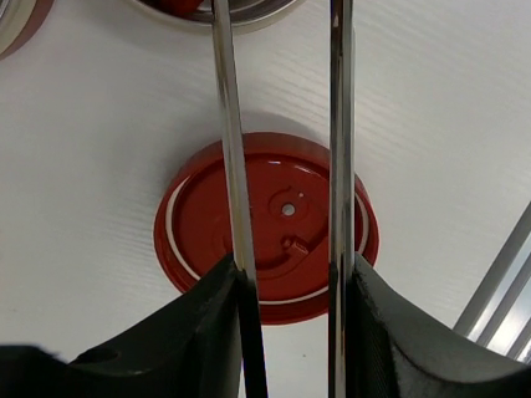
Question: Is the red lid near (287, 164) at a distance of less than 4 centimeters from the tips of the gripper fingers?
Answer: No

